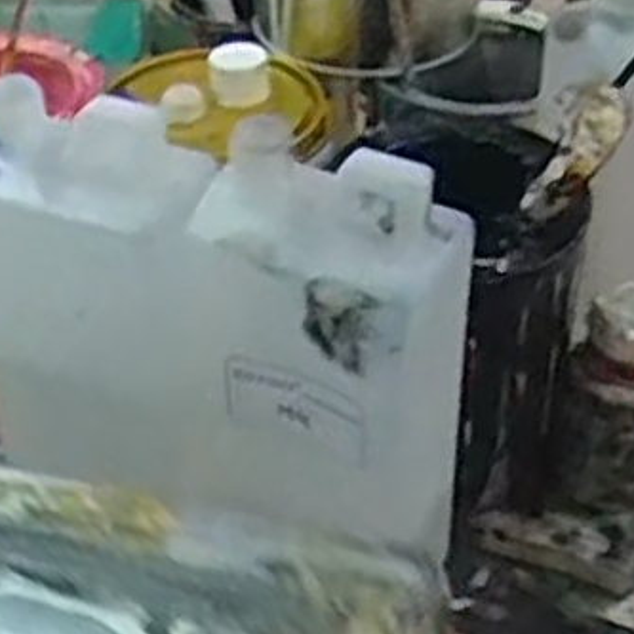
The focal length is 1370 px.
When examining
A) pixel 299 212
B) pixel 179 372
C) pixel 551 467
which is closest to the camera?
pixel 299 212

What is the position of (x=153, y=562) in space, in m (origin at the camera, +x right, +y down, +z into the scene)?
(-0.059, 0.088, 0.490)

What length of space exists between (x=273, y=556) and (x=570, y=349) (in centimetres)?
18.4

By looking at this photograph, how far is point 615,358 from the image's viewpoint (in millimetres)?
574

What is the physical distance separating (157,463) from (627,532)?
213 millimetres

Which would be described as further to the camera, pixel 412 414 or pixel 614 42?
pixel 614 42

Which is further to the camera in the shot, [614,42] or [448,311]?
[614,42]

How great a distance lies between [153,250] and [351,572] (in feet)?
0.440

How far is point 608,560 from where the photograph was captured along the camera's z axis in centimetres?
61.1

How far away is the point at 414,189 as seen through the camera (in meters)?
0.467

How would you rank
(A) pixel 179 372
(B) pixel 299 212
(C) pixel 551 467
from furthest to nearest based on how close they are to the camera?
(C) pixel 551 467 → (A) pixel 179 372 → (B) pixel 299 212

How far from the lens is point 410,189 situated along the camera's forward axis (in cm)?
46.7

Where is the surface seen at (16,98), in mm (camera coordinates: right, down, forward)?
(-113, -82, 511)

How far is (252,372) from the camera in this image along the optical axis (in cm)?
52.0

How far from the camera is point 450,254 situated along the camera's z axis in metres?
0.489

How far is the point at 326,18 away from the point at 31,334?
207mm

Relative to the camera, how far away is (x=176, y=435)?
0.565 metres

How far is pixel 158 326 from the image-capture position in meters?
0.523

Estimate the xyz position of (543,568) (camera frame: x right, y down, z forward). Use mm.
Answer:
(100, 111, 611)

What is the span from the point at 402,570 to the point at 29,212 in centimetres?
18.9

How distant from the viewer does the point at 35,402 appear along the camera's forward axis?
1.904 ft

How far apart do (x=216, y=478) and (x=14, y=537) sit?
9.1 centimetres

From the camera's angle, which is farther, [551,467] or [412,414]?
[551,467]
